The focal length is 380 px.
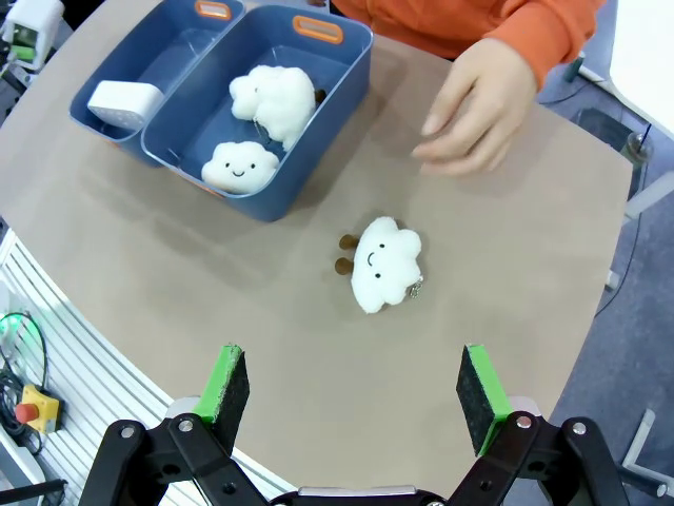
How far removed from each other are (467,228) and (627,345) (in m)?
1.25

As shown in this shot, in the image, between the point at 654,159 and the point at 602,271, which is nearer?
the point at 602,271

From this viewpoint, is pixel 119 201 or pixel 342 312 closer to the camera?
pixel 342 312

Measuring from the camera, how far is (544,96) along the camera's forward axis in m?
1.46

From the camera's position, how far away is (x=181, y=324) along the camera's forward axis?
1.460 ft

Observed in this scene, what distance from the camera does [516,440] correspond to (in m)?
0.08

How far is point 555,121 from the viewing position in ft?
1.52

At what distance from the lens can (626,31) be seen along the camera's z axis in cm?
51.5

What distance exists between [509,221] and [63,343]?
809 mm

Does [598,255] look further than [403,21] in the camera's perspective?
No

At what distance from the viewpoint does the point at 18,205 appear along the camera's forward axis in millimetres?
540

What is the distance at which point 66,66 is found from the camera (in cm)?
62.8

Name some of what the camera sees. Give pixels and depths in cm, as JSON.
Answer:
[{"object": "cloud toy", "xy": [384, 263], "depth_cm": 39.6}]

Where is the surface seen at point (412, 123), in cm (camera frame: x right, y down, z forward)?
(9.9, -18.1, 48.2)

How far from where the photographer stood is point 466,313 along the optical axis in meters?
0.41

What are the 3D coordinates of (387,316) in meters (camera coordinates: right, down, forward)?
(0.055, 0.063, 0.422)

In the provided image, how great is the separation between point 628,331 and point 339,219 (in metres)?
1.36

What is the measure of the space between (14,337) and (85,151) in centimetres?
47.9
